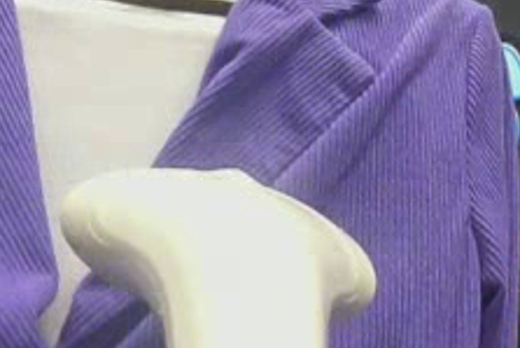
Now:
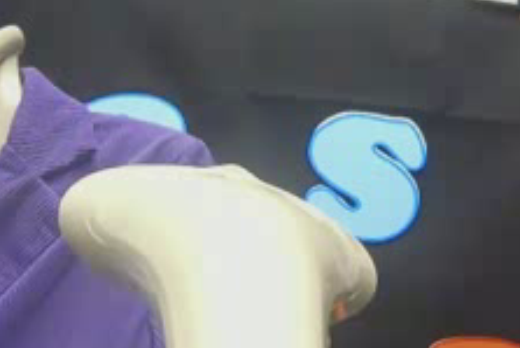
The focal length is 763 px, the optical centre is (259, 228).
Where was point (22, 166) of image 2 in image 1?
[292, 3]
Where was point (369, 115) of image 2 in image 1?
hidden
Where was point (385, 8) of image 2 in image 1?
out of view
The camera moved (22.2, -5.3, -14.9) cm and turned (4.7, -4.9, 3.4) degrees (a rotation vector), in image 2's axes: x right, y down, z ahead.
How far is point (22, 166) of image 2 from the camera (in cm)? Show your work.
Same point in image 1: (292, 3)
Lens distortion: too large to triangulate
Depth by eye ≈ 54.8 cm
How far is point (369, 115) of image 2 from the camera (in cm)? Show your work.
Same point in image 1: hidden, so can't triangulate
Depth by eye ≈ 129.6 cm
